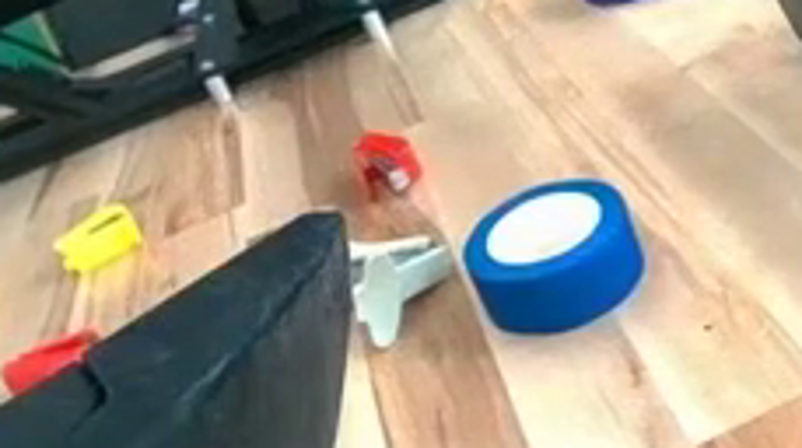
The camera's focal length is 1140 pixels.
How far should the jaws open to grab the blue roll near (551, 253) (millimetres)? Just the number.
59
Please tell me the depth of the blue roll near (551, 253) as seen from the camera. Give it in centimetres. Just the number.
39.4
